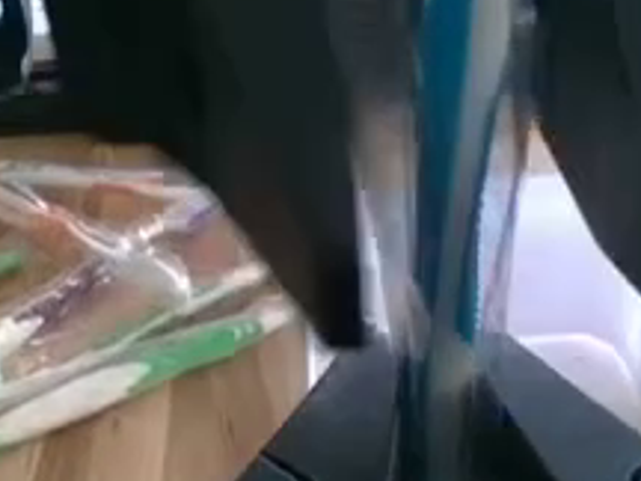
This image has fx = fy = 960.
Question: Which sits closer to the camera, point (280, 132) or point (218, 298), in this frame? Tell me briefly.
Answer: I'd say point (280, 132).

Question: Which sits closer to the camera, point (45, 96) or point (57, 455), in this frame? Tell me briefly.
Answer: I'd say point (57, 455).

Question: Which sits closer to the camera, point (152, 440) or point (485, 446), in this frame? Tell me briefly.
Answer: I'd say point (485, 446).

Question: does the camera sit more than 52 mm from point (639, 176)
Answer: yes

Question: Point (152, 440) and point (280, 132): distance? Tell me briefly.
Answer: Approximately 286 mm.

